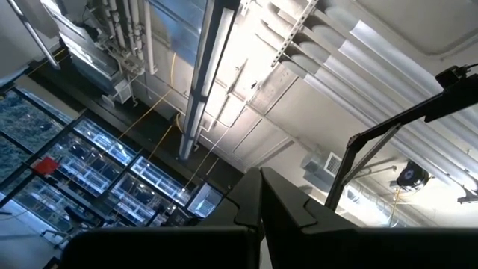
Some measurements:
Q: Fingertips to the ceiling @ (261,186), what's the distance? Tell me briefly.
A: roughly 2.2 cm
